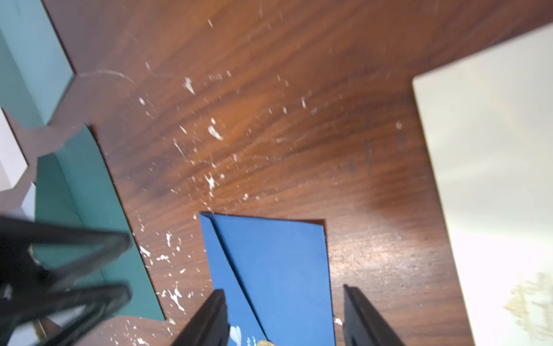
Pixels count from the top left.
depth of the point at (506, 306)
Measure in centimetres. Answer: 11.2 cm
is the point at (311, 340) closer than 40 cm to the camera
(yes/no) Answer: yes
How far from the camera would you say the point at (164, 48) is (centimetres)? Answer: 18.3 cm
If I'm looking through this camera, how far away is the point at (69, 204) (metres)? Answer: 0.293 m
